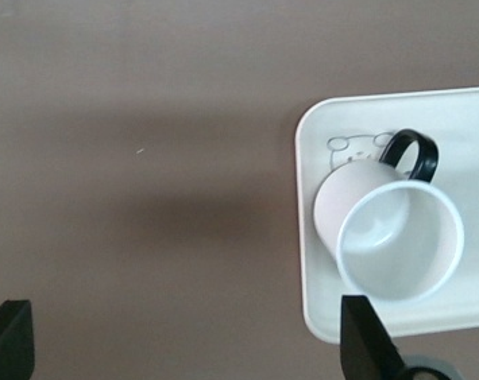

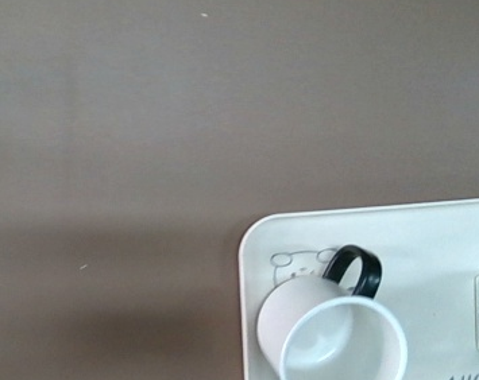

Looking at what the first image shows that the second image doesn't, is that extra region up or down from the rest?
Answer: Down
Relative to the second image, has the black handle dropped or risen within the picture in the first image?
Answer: Risen
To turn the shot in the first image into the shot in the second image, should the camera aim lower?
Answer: No
